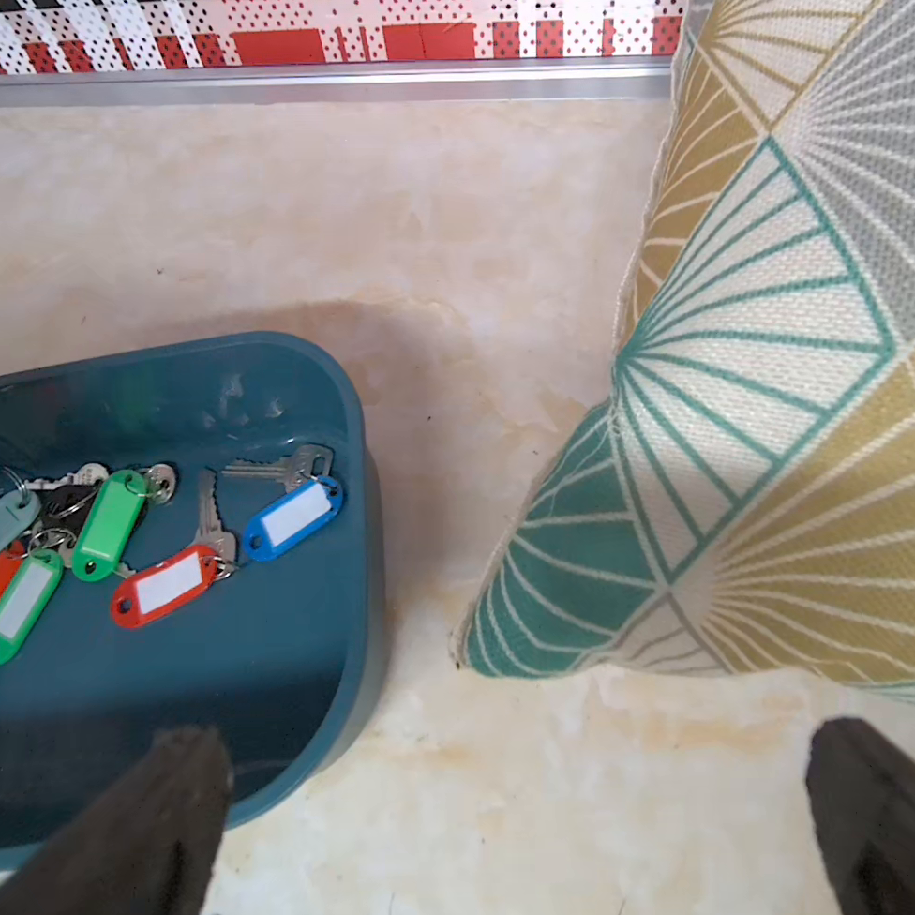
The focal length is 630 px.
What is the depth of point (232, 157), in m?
0.403
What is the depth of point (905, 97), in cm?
15.9
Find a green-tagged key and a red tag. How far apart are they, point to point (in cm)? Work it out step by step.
Green-tagged key: pixel (114, 513), depth ≈ 29.3 cm
Red tag: pixel (171, 583), depth ≈ 28.0 cm
Gap in the image plane ≈ 4.3 cm
Depth gap = 29.3 − 28.0 = 1.3 cm
Total distance = √(gap in the image plane² + depth gap²) = √(4.3² + 1.3²) = 4.5 cm
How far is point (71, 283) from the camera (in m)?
0.370
